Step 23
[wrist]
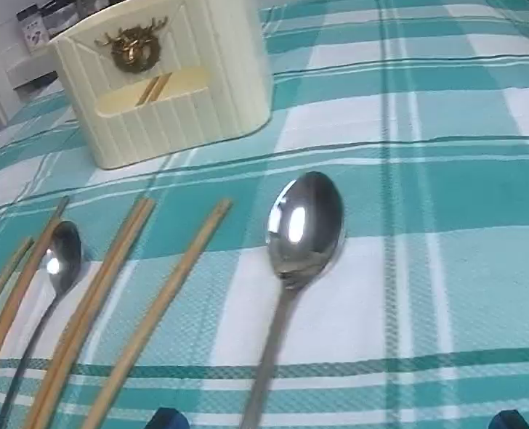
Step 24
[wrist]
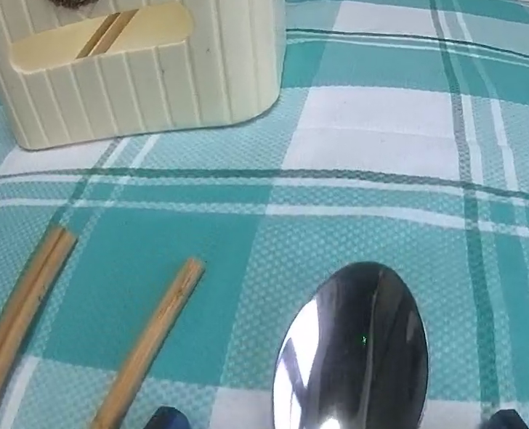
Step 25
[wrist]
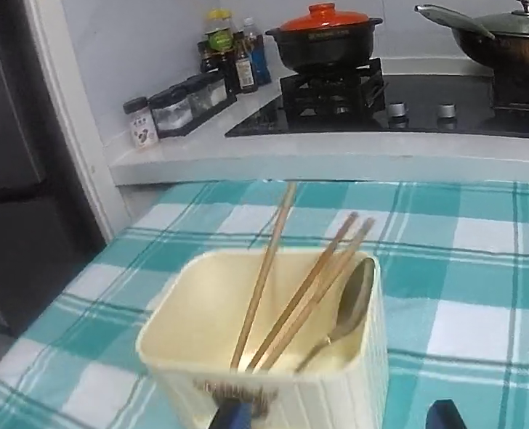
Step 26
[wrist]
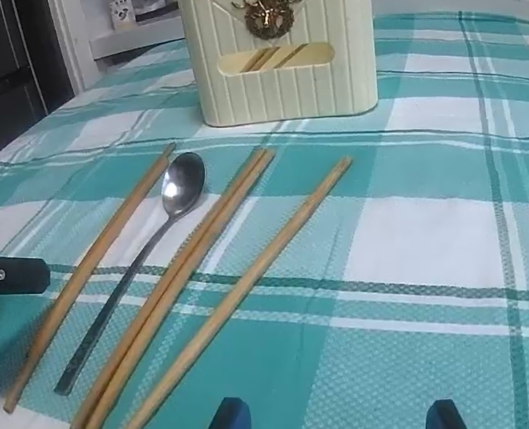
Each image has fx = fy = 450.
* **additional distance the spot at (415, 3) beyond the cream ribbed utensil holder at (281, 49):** 13.5 inches
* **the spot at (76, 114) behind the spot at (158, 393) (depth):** 16.5 inches
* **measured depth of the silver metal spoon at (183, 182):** 11.2 inches
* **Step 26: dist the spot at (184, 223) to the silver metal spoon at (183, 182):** 1.2 inches
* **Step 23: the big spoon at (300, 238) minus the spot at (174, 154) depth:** -5.8 inches
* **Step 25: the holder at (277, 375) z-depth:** 9.6 inches
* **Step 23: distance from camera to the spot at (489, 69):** 14.3 inches
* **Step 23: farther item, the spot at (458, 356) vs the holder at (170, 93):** The holder at (170, 93)
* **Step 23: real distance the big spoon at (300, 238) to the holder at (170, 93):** 7.0 inches
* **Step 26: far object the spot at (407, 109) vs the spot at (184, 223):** The spot at (407, 109)
